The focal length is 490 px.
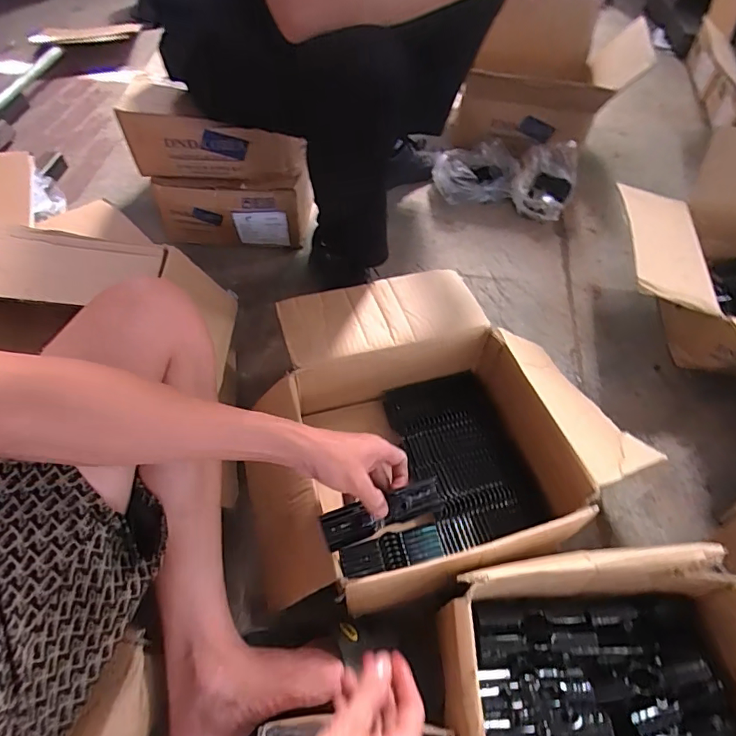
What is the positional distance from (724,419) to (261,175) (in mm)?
916

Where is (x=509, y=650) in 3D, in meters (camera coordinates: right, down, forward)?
(0.155, 0.310, 0.543)

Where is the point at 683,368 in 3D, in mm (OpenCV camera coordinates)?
(547, 0, 843)

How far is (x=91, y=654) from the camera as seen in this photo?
438 millimetres

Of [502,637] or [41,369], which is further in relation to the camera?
[502,637]

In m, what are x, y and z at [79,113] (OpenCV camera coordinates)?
(-0.713, -0.628, 1.189)

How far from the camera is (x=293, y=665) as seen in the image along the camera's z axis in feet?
1.669

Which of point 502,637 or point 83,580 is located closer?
point 83,580

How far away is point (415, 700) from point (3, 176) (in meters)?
1.124

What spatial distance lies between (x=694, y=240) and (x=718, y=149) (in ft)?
0.738

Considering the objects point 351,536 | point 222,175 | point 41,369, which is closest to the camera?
point 41,369

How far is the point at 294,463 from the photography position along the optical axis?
1.570 ft

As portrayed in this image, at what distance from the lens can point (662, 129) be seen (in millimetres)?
1309

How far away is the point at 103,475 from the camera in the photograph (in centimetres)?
46.3

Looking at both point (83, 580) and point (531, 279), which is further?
point (531, 279)

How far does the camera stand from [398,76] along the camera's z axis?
0.728 m

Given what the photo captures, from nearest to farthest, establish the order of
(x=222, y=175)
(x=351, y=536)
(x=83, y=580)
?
(x=83, y=580) → (x=351, y=536) → (x=222, y=175)

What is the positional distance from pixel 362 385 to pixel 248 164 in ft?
1.586

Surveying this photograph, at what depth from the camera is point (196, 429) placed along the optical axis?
42.2cm

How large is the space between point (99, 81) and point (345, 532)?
4.633ft

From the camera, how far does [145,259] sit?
0.647 m

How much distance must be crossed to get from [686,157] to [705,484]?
37.50 inches

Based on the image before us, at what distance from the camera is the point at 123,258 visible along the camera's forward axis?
0.643 m
